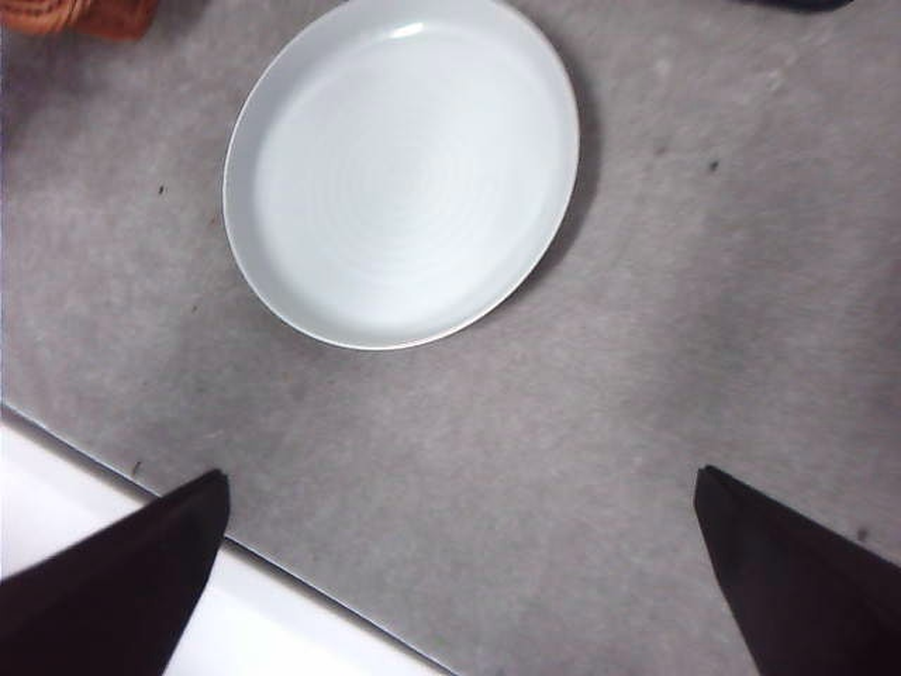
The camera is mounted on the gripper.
how much distance between gripper fingers and the plate at (401, 161)
I need it in inches. Round it. Reply in plain English. The Euclidean distance from the gripper fingertips to the plate at (401, 161) is 9 in.
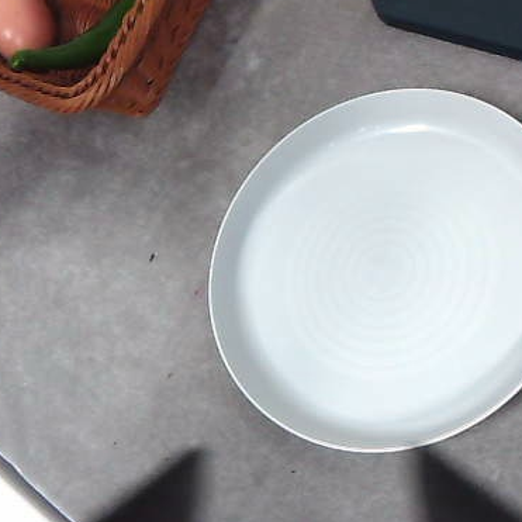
how much distance between gripper fingers and the green vegetable at (86, 48)
I need it in inches. Round it. Reply in plain English. The Euclidean distance from the gripper fingertips to the green vegetable at (86, 48) is 14 in.
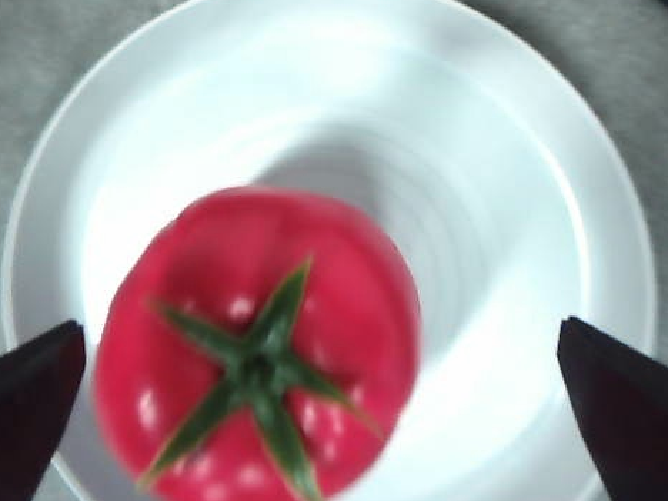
how much distance between gripper fingers and the plate at (364, 90)
I need it in inches. Round it. Reply in plain English. The Euclidean distance from the gripper fingertips to the plate at (364, 90) is 4 in.
